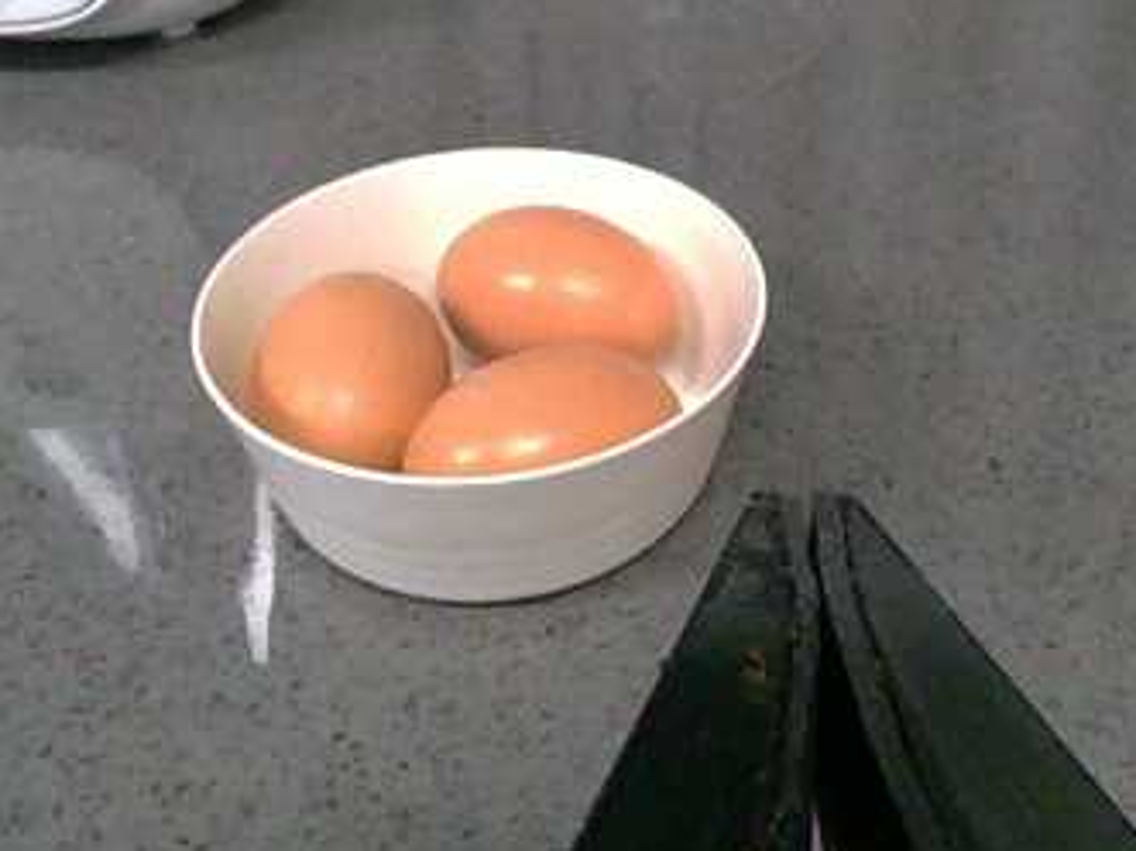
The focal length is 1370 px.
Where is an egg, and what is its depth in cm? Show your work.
Pixel: (543, 406)
Endpoints: (410, 440), (660, 378)
Size in the image = sqrt((660 - 410)**2 + (440 - 378)**2) = 258 px
Actual size ~ 5.0 cm
Distance = focal length * actual size / size in the image = 1370 * 5.0 / 258 = 26.6 cm
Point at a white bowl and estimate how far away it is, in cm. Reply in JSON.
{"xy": [499, 537], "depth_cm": 25.0}
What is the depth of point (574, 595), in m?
0.27
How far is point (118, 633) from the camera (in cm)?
26.5
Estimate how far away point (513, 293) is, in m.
0.30
